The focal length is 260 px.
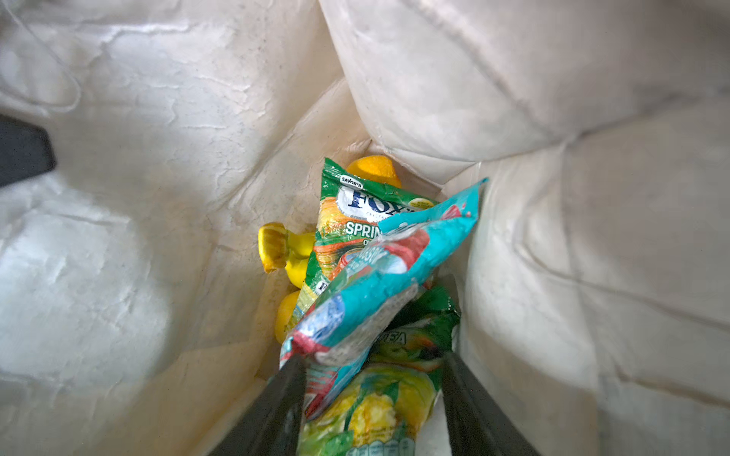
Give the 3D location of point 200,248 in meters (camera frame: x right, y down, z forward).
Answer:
(-0.120, 0.017, 0.176)

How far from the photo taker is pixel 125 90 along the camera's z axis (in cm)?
10.4

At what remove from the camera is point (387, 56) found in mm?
73

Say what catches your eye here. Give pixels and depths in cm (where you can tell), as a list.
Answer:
- yellow-green packet (379, 407): 12.3 cm
- light blue packet (379, 284)
- green packet (356, 213): 21.9 cm

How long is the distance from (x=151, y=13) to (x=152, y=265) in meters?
0.109

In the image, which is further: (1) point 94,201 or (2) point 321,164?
(2) point 321,164

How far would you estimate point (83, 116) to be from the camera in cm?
10.0

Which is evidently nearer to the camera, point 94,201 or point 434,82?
point 434,82

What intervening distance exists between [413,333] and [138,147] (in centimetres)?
18.0

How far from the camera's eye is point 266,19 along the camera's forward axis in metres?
0.112

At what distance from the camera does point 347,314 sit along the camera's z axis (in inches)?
4.65

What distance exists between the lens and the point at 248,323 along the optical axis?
23.3cm

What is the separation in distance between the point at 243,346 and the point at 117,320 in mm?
124

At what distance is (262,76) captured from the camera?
13.3cm

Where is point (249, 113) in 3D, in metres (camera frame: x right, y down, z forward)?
(-0.071, -0.058, 0.146)

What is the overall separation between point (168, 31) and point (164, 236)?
0.099 meters

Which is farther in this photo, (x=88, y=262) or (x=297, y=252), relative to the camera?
(x=297, y=252)

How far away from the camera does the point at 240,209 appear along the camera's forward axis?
0.199m
